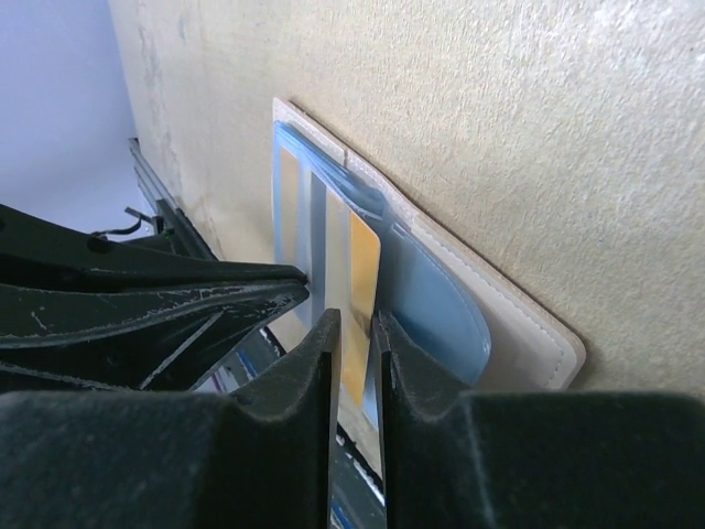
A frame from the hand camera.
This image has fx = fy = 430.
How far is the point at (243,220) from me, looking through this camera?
~29.0 cm.

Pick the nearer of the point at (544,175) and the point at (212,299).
The point at (544,175).

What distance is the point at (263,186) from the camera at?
~24.1 cm.

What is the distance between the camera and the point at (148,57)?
~41.2 cm.

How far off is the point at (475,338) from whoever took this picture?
~11.7 cm.

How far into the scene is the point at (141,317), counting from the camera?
~15.2 cm.

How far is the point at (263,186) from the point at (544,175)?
~17.5 cm.

